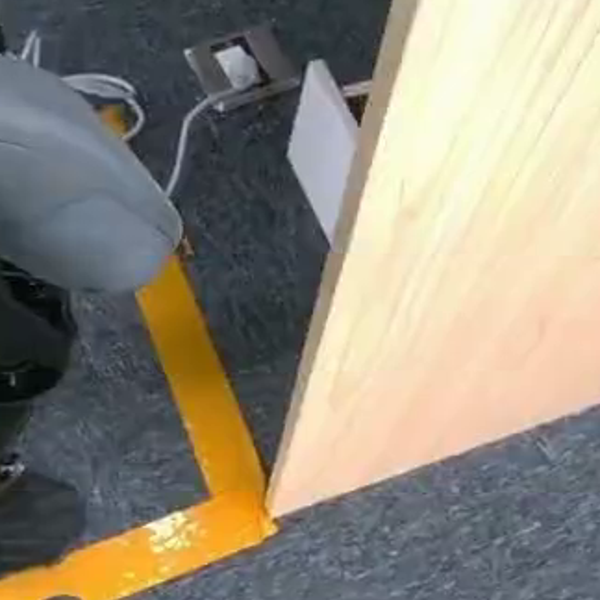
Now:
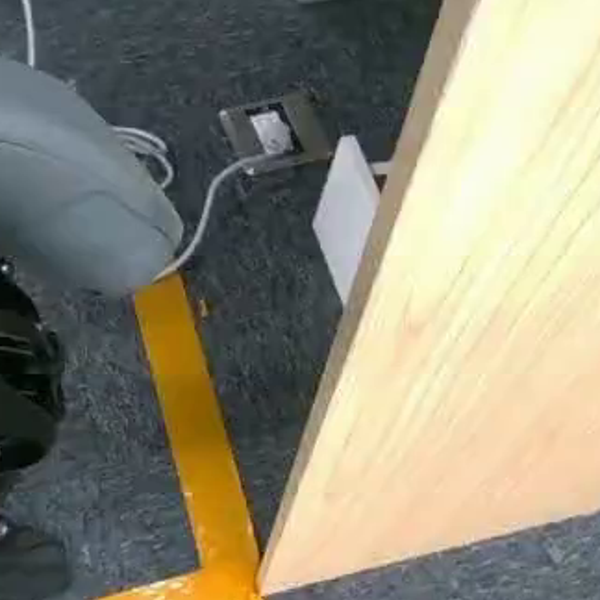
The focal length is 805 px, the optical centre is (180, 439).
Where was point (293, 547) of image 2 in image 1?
[298, 467]
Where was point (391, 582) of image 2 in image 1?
[395, 494]
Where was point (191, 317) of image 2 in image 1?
[176, 256]
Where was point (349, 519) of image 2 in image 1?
[352, 428]
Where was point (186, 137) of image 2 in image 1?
[153, 80]
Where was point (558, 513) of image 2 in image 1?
[549, 413]
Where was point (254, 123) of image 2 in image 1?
[220, 59]
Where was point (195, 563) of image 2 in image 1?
[204, 494]
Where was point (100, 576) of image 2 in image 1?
[113, 515]
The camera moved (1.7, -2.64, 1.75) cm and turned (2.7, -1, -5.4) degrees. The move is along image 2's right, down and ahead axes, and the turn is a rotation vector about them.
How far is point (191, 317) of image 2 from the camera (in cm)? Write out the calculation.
Same point in image 1: (176, 256)
Lens distortion: small
Corrected for the turn = (176, 256) rotated by (-2.7, 1, 5.4) degrees = (205, 296)
Parallax in y = 296 - 317 = -21 px
Pixels from centre = 296 - 439 = -143 px
Depth = (focal length * move down - pixels from centre * move ahead) / parallax = (805 * (-2.64) - (-143) * 1.75) / (-21) = (-2125.2 - (-250.25)) / (-21) = -1874.95 / (-21) = 89.3 cm
